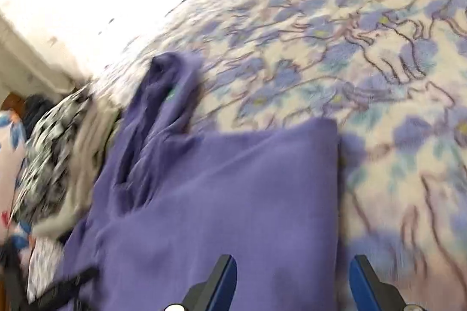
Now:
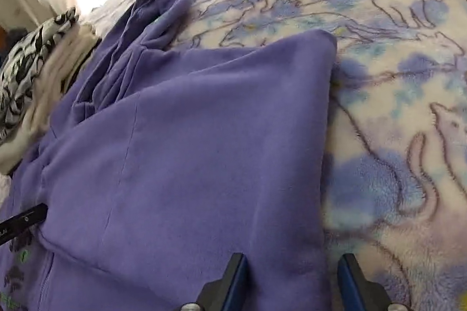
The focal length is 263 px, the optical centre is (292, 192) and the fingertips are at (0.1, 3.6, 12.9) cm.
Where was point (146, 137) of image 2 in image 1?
[188, 233]
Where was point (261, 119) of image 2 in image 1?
[281, 209]
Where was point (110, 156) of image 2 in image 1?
[159, 250]
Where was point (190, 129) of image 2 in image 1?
[225, 220]
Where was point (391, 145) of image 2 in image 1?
[388, 221]
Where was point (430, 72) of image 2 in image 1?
[422, 138]
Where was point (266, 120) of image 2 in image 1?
[285, 209]
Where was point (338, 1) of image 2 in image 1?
[333, 61]
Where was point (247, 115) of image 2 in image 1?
[268, 206]
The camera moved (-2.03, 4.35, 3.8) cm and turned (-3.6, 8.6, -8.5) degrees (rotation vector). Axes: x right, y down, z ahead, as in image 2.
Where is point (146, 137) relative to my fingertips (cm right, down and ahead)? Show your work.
Same point in image 1: (188, 233)
Lens distortion: too large to triangulate
Depth ~ 17.4 cm
Right of the camera ~ -11.0 cm
Down from the camera ~ -4.1 cm
From the fingertips = (right, down, depth) - fingertips = (-11.0, -4.1, 17.4) - (0.1, 3.6, 12.9) = (-11.1, -7.7, 4.5) cm
Between the fingers? no
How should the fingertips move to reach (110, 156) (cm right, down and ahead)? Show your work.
Same point in image 1: (159, 250)
Lens distortion: too large to triangulate
Depth ~ 17.9 cm
Right of the camera ~ -15.1 cm
Down from the camera ~ -2.9 cm
From the fingertips = (right, down, depth) - fingertips = (-15.1, -2.9, 17.9) - (0.1, 3.6, 12.9) = (-15.2, -6.5, 5.0) cm
Between the fingers? no
